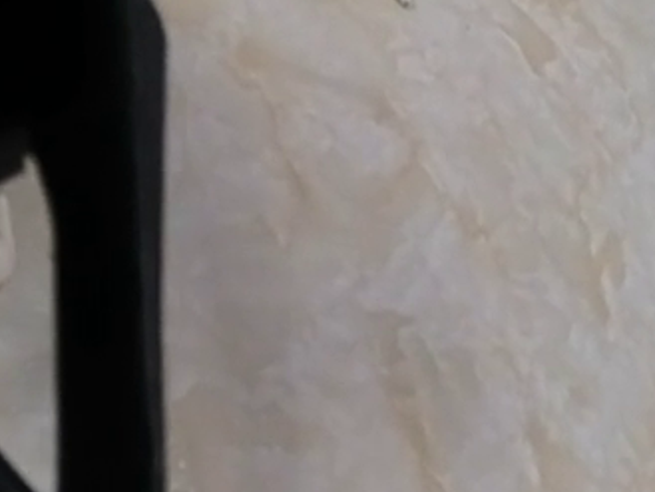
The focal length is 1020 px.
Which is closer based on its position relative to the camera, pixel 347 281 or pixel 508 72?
pixel 347 281

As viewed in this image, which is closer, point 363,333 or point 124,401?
point 124,401

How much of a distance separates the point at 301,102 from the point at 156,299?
0.261m

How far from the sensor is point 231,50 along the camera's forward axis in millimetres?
368

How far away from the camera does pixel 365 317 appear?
1.111ft

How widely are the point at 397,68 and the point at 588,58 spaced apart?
0.121 metres

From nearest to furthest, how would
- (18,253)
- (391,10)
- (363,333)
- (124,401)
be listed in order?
1. (124,401)
2. (18,253)
3. (363,333)
4. (391,10)

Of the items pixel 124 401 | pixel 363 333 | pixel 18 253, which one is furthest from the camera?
pixel 363 333

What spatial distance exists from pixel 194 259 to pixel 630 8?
314 millimetres

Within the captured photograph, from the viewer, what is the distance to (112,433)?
11.2 centimetres

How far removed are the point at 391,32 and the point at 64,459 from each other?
12.90 inches

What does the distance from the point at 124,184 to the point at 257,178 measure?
0.230 meters

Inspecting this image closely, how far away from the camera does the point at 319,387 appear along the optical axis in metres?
0.317

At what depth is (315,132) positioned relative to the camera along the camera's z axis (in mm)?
368

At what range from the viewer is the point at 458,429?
33.6 cm

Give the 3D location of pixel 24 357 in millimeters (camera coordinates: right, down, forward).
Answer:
(-84, 31, 275)

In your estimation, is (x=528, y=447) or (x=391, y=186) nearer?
(x=528, y=447)

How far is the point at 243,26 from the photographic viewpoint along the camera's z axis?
377 mm

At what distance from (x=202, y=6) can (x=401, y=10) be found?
9.6 centimetres

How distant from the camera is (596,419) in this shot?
0.369 m

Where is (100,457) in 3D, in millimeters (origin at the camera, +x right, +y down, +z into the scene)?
(-26, 24, 112)

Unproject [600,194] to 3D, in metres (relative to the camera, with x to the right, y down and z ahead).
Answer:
(0.118, -0.023, 0.433)

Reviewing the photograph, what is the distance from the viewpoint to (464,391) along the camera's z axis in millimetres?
345
